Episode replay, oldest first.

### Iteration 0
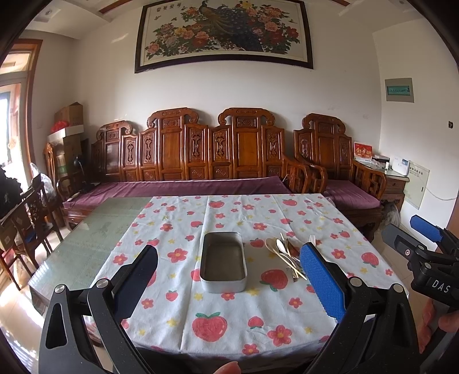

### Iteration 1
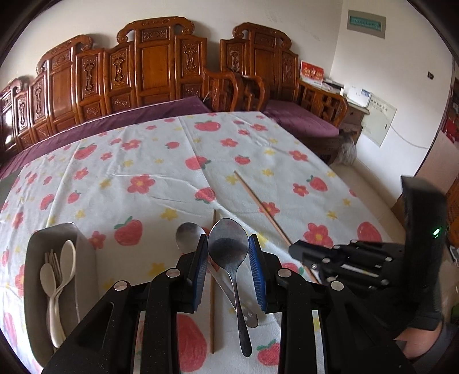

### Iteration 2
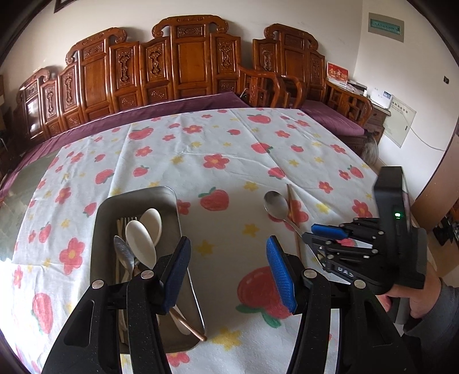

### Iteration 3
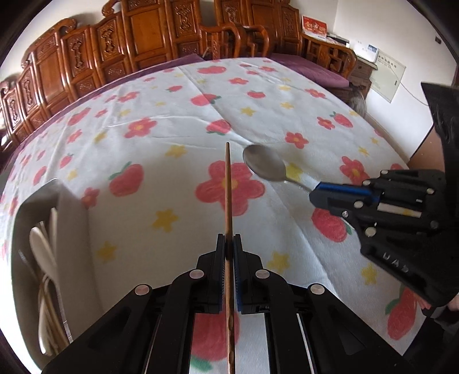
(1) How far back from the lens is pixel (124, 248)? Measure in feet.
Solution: 0.5 ft
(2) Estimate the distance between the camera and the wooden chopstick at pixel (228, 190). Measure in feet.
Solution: 0.5 ft
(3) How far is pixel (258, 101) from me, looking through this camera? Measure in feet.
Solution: 0.9 ft
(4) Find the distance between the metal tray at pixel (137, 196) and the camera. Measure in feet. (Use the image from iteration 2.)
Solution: 0.8 ft
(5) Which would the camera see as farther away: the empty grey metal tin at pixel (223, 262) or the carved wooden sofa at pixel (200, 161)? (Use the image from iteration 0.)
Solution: The carved wooden sofa
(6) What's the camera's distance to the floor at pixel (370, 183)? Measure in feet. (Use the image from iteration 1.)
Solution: 4.3 ft
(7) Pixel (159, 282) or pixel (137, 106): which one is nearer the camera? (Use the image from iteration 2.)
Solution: Pixel (159, 282)
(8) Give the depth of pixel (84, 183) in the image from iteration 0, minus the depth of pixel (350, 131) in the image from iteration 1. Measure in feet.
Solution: 0.6 ft
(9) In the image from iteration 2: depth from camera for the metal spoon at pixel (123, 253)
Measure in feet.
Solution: 0.6 ft
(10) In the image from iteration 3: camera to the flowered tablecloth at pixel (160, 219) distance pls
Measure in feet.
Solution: 0.5 ft
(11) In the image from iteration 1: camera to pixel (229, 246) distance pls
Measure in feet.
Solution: 0.4 ft
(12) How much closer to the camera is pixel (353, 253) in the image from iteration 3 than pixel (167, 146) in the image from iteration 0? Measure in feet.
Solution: 4.6 ft
